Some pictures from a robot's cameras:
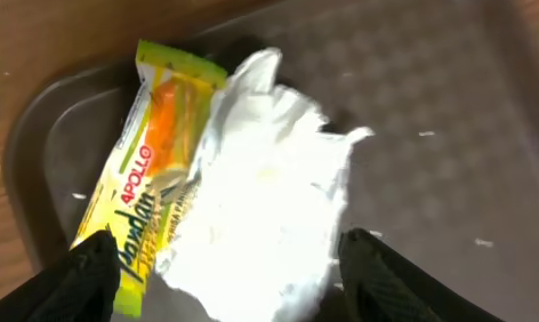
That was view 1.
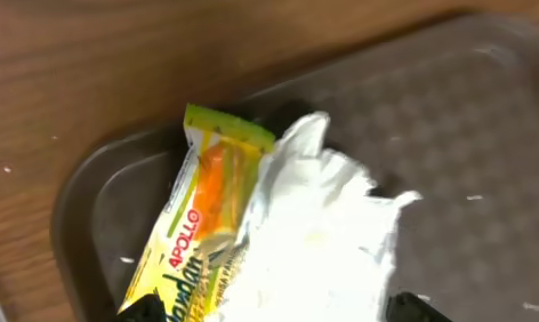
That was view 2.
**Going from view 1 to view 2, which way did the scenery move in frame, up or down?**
Down

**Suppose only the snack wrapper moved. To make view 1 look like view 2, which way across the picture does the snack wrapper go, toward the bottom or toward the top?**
Toward the bottom

